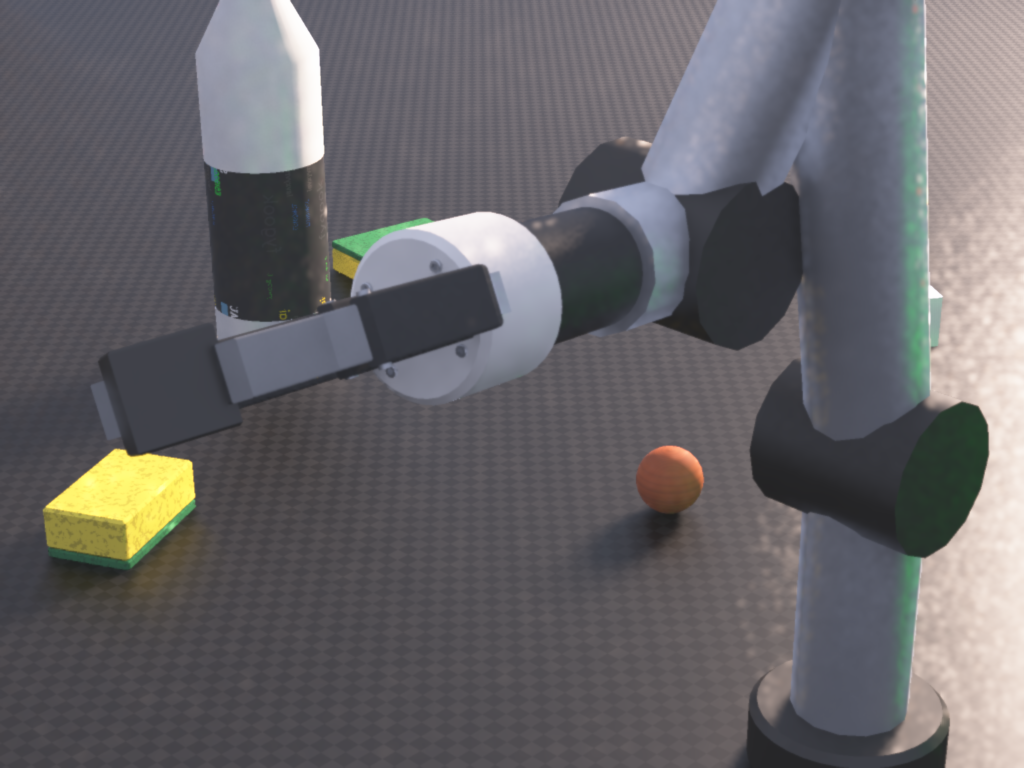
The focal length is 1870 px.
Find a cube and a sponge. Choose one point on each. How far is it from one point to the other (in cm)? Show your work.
Cube: pixel (167, 391), depth: about 55.9 cm
Sponge: pixel (119, 509), depth: about 113.5 cm
Difference across the image: about 15.4 cm
Depth difference = 113.5 - 55.9 = 57.6 cm
Straight-line distance = sqrt(difference across the image^2 + depth difference^2) = sqrt(15.4^2 + 57.6^2) = 59.6 cm
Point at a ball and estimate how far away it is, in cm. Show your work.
Pixel: (669, 479)
Edges: (669, 446), (669, 513)
Size in pixels = 513 - 446 = 67 px
Actual size: about 4.2 cm
Distance = focal length * actual size / size in pixels = 1870 * 4.2 / 67 = 117.2 cm
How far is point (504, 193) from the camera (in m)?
1.782
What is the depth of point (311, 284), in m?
1.394
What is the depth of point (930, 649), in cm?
105.0
